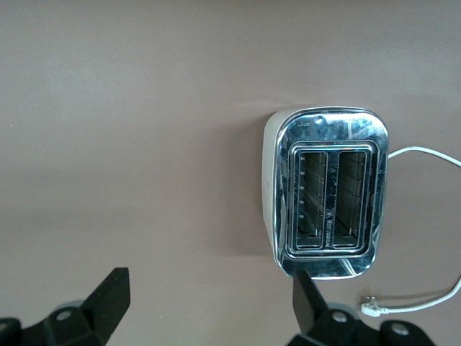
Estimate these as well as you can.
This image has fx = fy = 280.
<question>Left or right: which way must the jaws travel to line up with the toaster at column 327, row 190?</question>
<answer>Confirmed: right.</answer>
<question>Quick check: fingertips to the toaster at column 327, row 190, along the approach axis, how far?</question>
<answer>Close to 21.5 centimeters.</answer>
